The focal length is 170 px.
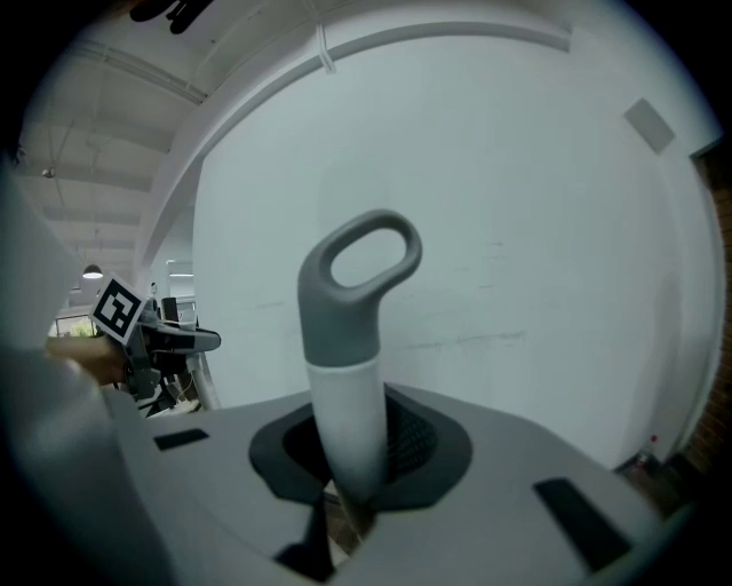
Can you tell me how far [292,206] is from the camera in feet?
1.552

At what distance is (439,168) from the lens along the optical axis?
1.108 ft

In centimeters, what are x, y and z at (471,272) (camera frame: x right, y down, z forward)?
(22.5, -4.8, 33.9)

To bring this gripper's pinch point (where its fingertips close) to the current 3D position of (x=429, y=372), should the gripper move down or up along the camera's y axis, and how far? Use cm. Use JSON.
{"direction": "down", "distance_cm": 13.2}

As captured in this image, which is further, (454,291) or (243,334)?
(243,334)

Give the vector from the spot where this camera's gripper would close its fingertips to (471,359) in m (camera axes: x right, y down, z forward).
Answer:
(0.244, 0.095, 0.240)

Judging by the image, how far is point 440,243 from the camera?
1.167ft

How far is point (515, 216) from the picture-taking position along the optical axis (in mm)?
295

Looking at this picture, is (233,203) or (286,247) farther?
(233,203)

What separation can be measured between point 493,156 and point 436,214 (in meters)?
0.221

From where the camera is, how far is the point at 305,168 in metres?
0.449

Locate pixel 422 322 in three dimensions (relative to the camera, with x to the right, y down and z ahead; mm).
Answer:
(124, 62, 379)

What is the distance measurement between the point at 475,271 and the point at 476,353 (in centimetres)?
18.2

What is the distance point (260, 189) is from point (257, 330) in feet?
1.703

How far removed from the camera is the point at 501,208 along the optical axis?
0.304 metres

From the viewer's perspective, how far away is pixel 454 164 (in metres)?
0.325

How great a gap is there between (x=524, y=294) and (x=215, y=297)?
3.646 feet

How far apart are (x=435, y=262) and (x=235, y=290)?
0.718m

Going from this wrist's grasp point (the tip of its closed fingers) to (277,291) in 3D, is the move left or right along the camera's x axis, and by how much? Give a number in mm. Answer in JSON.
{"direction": "left", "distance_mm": 282}

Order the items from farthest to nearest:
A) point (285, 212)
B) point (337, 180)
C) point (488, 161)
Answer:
point (285, 212) > point (337, 180) > point (488, 161)

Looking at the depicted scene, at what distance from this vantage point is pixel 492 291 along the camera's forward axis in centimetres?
32.7

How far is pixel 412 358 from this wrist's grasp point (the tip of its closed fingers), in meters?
0.321

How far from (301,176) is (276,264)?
29.0 centimetres

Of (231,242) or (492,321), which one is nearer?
(492,321)

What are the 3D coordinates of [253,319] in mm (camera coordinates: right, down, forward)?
(-421, 91, 562)

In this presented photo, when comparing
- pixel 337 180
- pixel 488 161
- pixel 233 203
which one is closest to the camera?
pixel 488 161

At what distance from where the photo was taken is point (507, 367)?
319 millimetres
